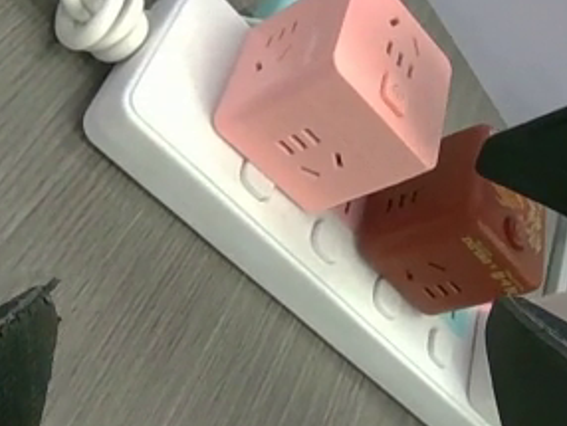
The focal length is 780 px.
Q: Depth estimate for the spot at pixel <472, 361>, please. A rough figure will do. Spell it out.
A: Thirty-seven centimetres
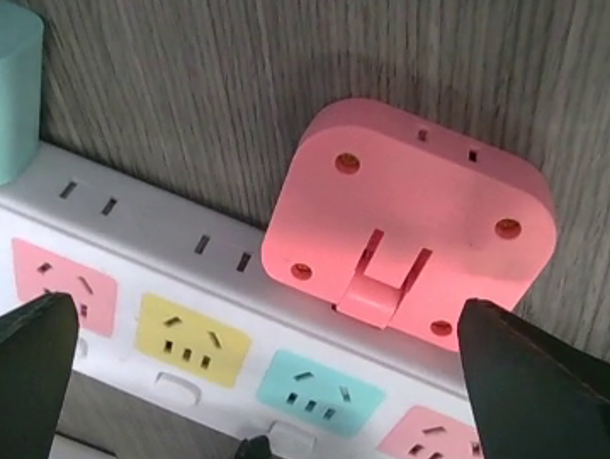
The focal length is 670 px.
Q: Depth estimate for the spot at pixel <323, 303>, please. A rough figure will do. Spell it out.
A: Nineteen centimetres
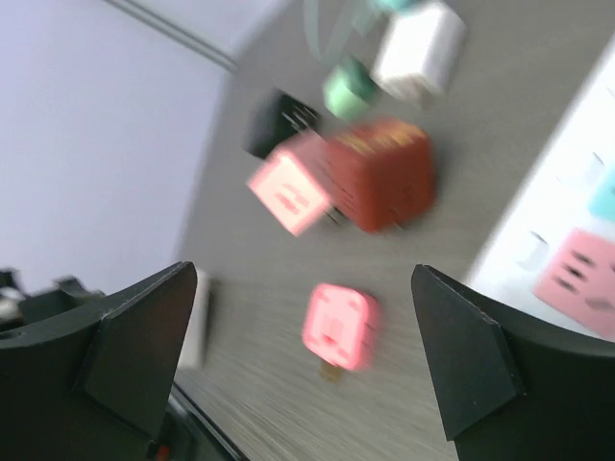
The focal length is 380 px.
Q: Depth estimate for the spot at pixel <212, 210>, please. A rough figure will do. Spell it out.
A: Sixty-seven centimetres
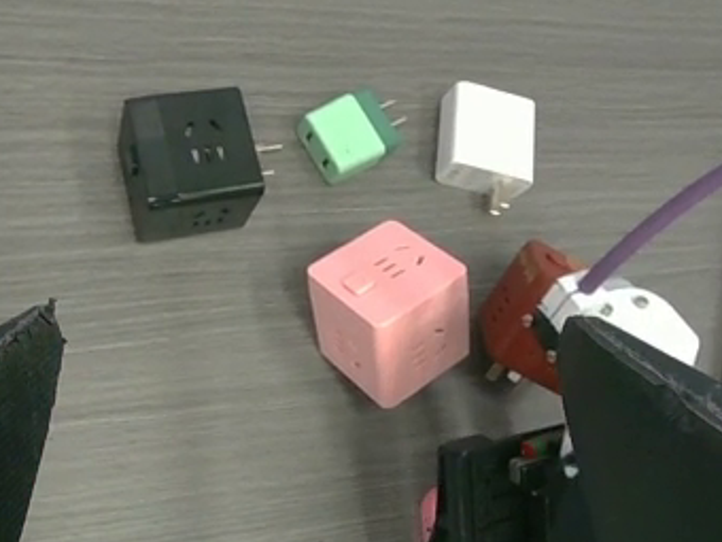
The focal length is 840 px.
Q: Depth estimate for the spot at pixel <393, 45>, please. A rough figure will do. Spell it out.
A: Fifty-three centimetres
